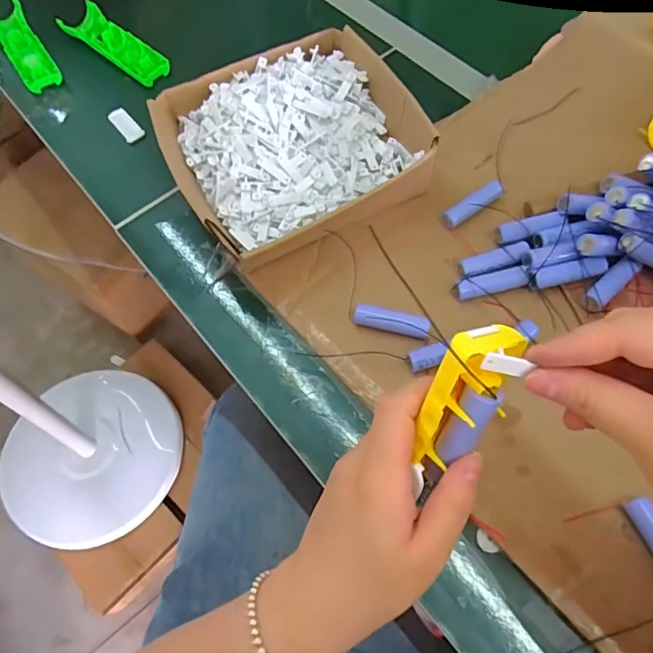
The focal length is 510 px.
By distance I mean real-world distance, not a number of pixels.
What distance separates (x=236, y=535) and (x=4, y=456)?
83.0 cm

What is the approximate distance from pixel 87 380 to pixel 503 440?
3.277ft

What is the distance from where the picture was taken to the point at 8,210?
108.1 centimetres

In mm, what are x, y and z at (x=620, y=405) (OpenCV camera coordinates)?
(116, 31, 200)

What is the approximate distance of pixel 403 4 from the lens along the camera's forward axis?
3.770 ft

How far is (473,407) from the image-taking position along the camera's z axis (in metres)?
0.244

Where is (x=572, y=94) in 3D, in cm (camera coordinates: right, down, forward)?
(27.2, -25.7, 55.9)

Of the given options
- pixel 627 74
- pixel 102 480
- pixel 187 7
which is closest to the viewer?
pixel 627 74

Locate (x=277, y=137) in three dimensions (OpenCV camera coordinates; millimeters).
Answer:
(-49, -188, 505)

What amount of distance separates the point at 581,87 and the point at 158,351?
3.103 feet

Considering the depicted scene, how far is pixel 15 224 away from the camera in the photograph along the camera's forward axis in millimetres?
1062

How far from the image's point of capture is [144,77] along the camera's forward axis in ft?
1.970

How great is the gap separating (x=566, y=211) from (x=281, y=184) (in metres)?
0.263

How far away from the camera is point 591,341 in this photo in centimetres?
20.6

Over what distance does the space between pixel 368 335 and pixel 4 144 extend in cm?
102.4

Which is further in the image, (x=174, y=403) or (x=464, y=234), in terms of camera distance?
(x=174, y=403)

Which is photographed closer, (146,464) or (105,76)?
(105,76)

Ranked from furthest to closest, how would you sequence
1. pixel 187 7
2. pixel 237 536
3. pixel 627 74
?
pixel 187 7
pixel 627 74
pixel 237 536

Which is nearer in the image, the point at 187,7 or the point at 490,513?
the point at 490,513

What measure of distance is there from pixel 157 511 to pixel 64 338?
0.569 m

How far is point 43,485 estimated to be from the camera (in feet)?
3.401

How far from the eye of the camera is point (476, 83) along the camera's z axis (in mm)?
583

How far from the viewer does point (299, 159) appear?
50.3 centimetres
